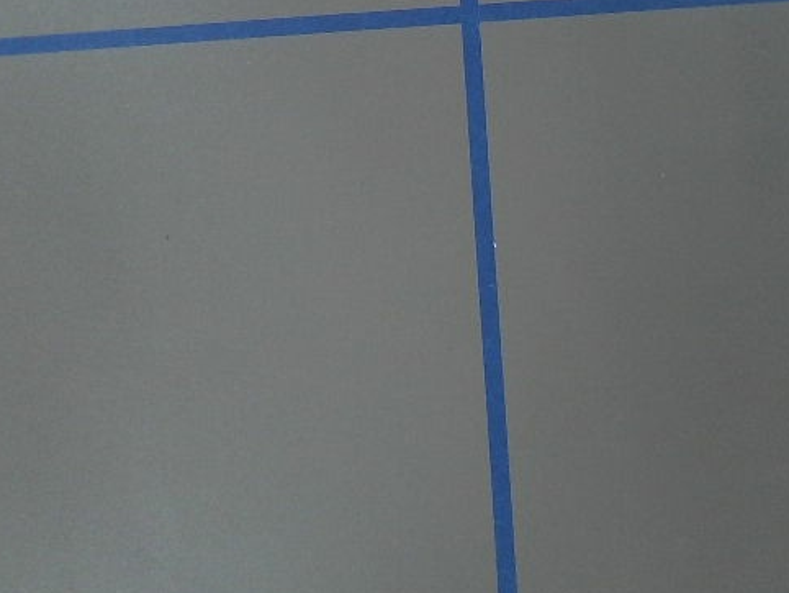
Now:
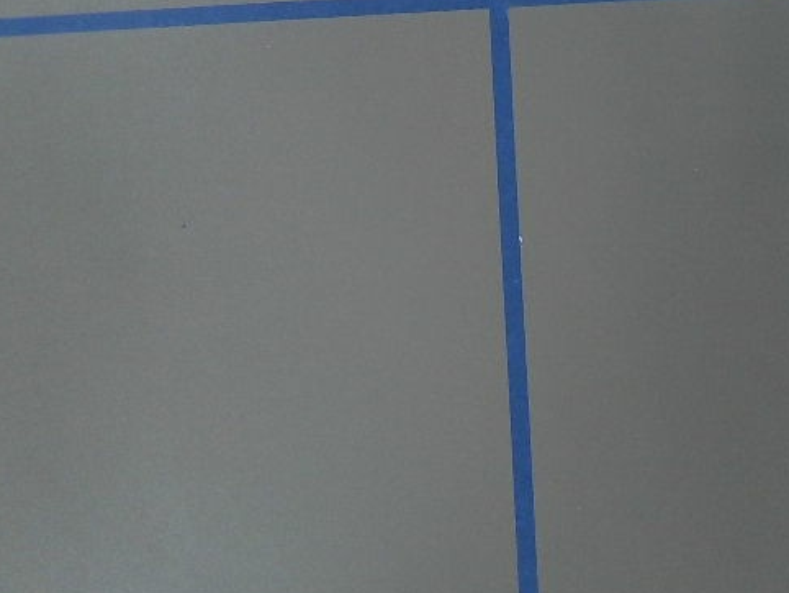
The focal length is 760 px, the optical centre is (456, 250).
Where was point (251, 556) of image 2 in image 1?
[235, 558]
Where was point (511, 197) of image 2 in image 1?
[485, 205]
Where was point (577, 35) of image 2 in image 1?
[546, 48]
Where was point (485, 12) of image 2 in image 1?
[457, 27]
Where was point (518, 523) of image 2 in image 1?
[495, 522]
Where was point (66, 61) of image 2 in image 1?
[53, 79]
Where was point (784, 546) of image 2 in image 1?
[756, 541]
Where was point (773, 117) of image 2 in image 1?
[737, 124]
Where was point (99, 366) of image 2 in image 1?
[86, 374]
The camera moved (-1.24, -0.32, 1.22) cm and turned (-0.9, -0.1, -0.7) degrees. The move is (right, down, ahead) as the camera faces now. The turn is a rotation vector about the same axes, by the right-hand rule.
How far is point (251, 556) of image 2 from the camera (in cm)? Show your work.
Same point in image 1: (235, 558)
Lens distortion: small
With the camera's turn undone = (235, 558) rotated by (0.9, 0.1, 0.7) degrees = (234, 541)
Parallax in x = 234 - 251 = -17 px
Pixels from centre = 234 - 456 = -222 px
Depth = (focal length * move right - pixels from centre * move ahead) / parallax = (760 * (-1.24) - (-222) * 1.22) / (-17) = (-942.4 - (-270.84)) / (-17) = -671.56 / (-17) = 39.5 cm
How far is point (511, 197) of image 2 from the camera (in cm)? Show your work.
Same point in image 1: (485, 205)
Lens distortion: small
With the camera's turn undone = (485, 205) rotated by (0.9, 0.1, 0.7) degrees = (487, 193)
Parallax in x = 487 - 511 = -24 px
Pixels from centre = 487 - 456 = 31 px
Depth = (focal length * move right - pixels from centre * move ahead) / parallax = (760 * (-1.24) - 31 * 1.22) / (-24) = (-942.4 - 37.82) / (-24) = -980.22 / (-24) = 40.8 cm
